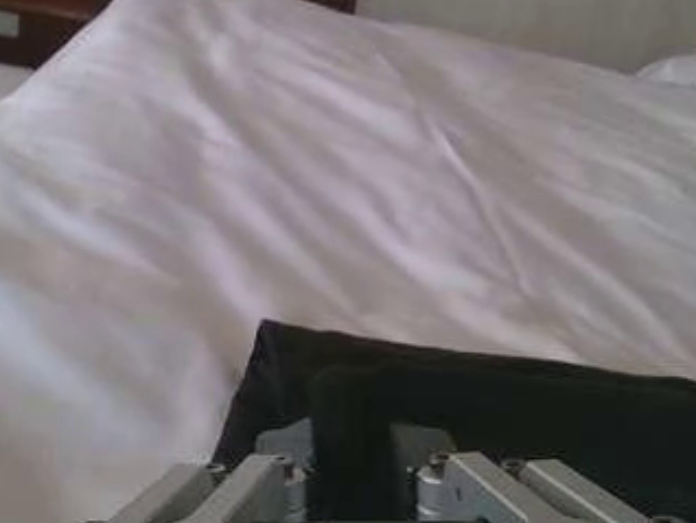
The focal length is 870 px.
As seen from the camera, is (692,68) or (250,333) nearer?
(250,333)

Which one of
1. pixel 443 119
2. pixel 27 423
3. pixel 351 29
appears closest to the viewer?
pixel 27 423

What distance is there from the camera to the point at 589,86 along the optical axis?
4.353ft

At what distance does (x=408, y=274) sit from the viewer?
0.514 m

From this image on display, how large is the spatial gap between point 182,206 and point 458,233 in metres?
0.182

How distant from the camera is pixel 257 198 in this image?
22.19 inches

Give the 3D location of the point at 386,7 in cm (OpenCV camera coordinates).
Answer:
(15.4, -103.5, 351.3)

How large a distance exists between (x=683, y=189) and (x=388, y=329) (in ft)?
1.492

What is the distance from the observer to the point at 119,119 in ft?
2.154

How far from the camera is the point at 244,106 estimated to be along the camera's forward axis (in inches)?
31.18

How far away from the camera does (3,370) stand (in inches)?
12.36

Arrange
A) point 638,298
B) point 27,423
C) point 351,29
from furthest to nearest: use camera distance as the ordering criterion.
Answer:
point 351,29 > point 638,298 > point 27,423

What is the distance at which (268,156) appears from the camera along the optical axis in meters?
0.647

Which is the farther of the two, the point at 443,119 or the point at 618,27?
the point at 618,27

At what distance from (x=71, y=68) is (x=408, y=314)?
55.7 cm

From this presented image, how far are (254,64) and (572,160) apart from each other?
37.0cm

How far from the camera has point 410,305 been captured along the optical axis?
0.477 m

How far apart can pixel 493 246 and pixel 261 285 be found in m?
0.182

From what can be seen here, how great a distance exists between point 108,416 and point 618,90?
118.7cm

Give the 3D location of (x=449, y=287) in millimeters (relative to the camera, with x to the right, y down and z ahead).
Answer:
(59, 15, 506)

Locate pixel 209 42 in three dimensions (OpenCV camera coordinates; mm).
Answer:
(-174, -273, 1064)

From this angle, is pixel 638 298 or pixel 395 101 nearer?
pixel 638 298

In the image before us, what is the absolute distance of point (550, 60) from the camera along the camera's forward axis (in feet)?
4.978
